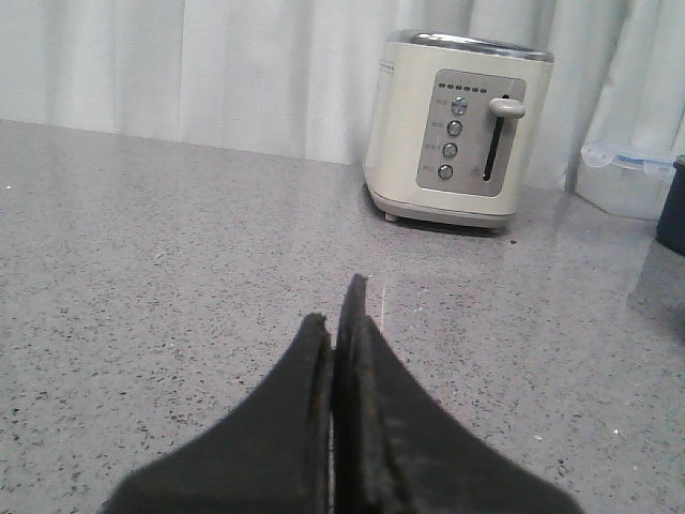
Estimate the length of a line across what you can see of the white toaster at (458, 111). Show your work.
Physical size: about 16.6 cm
Edge pixels: (441, 222), (470, 39)
Size in the image = sqrt((470 - 441)^2 + (222 - 39)^2) = 185 px
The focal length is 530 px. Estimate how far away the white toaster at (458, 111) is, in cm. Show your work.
Depth = focal length * physical size / size in the image = 530 * 16.6 / 185 = 47.6 cm
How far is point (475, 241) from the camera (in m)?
0.512
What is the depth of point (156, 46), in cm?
70.6
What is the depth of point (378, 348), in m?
0.096
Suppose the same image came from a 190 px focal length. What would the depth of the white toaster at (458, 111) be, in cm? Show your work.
Depth = focal length * physical size / size in the image = 190 * 16.6 / 185 = 17.0 cm
